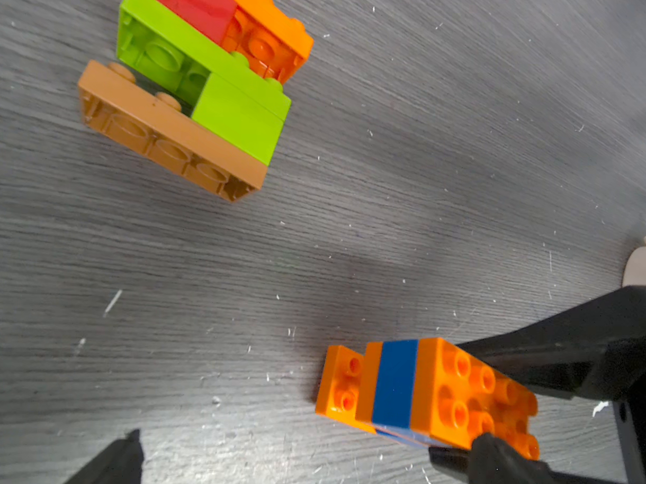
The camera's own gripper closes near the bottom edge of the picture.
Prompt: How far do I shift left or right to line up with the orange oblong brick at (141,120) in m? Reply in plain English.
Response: I need to move sideways to line up with the orange oblong brick at (141,120), and the move is 0.051 m left.

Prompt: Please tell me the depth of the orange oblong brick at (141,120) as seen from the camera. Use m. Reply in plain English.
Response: From the viewpoint of this photo, the orange oblong brick at (141,120) is 0.115 m away.

